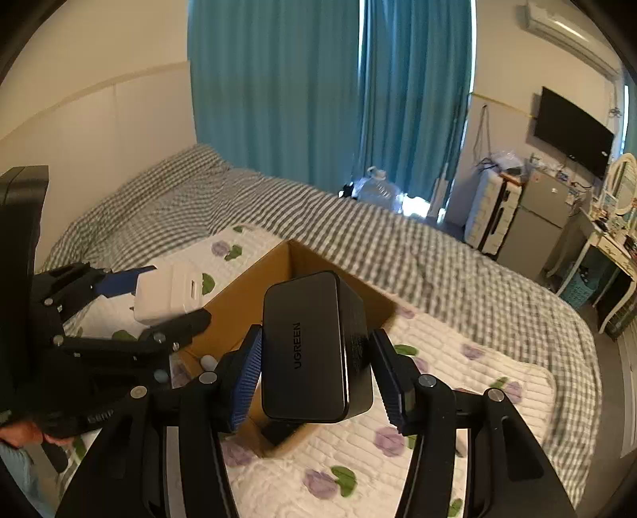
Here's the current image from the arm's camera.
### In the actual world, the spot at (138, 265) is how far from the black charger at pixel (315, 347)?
~44.3cm

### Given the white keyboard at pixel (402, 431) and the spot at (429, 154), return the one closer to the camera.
not visible

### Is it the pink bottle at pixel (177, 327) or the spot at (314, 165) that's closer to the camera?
pink bottle not found

